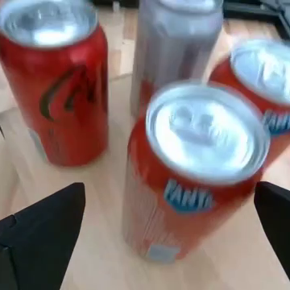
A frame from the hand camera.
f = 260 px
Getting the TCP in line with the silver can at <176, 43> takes 0.008 m right and 0.059 m up.
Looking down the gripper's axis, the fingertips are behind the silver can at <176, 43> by 0.102 m.
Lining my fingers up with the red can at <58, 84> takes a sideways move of 0.063 m left.
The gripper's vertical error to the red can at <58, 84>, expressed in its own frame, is 0.037 m up.
